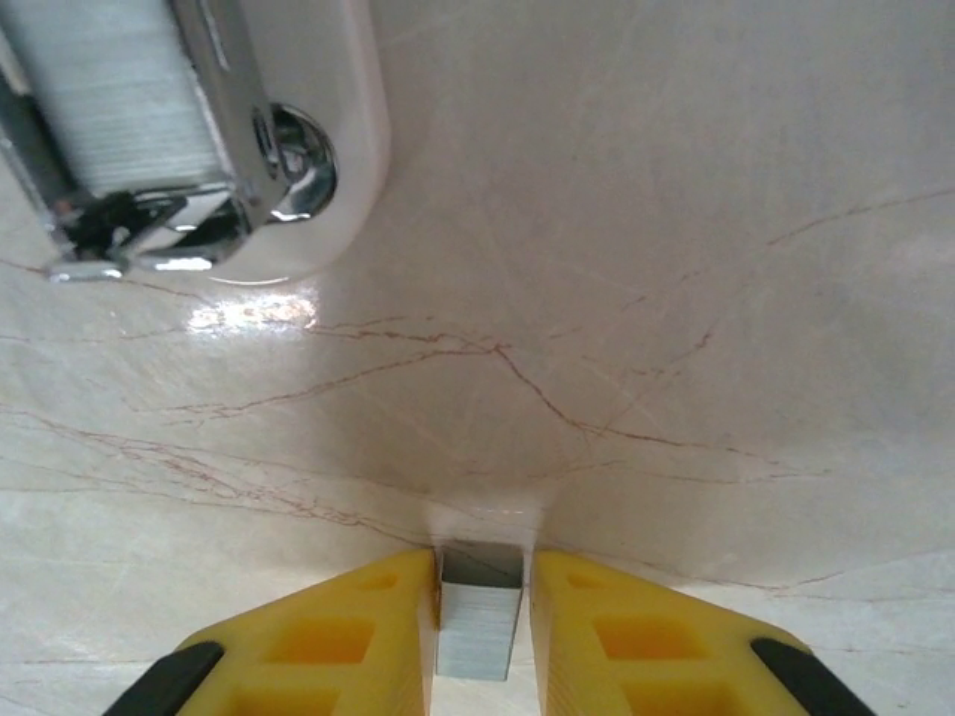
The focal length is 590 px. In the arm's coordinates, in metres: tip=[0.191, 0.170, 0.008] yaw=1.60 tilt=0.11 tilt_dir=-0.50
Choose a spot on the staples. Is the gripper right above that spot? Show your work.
Staples: at (481, 636)
Where the gripper would land: (479, 581)
Gap right in the image: about 0.000 m
Gap up in the image: about -0.011 m
Image right, in the arm's axes = (cos(yaw), sin(yaw)) = (cos(1.60), sin(1.60)) = (-0.029, 1.000)
Image up, in the arm's axes = (-sin(yaw), cos(yaw)) = (-1.000, -0.029)
Move = gap right * image right + gap up * image up = 0.000 * (-0.029, 1.000) + (-0.011) * (-1.000, -0.029) = (0.011, 0.000) m
Target = tip + move = (0.191, 0.170) + (0.011, 0.000) = (0.202, 0.170) m
Length of the move = sqrt(0.011^2 + 0.000^2) = 0.011 m
Lined up (within 0.02 m)? 0.011 < 0.02, so yes
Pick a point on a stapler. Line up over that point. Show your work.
Stapler: at (194, 134)
Where the gripper would land: (479, 581)
Gap right in the image: about -0.018 m
Gap up in the image: about 0.072 m
Image right, in the arm's axes = (cos(yaw), sin(yaw)) = (cos(1.60), sin(1.60)) = (-0.029, 1.000)
Image up, in the arm's axes = (-sin(yaw), cos(yaw)) = (-1.000, -0.029)
Move = gap right * image right + gap up * image up = -0.018 * (-0.029, 1.000) + 0.072 * (-1.000, -0.029) = (-0.071, -0.020) m
Target = tip + move = (0.191, 0.170) + (-0.071, -0.020) = (0.120, 0.150) m
Length of the move = sqrt((-0.071)^2 + (-0.020)^2) = 0.074 m
Lined up before moving (within 0.02 m)? 0.074 >= 0.02, so no
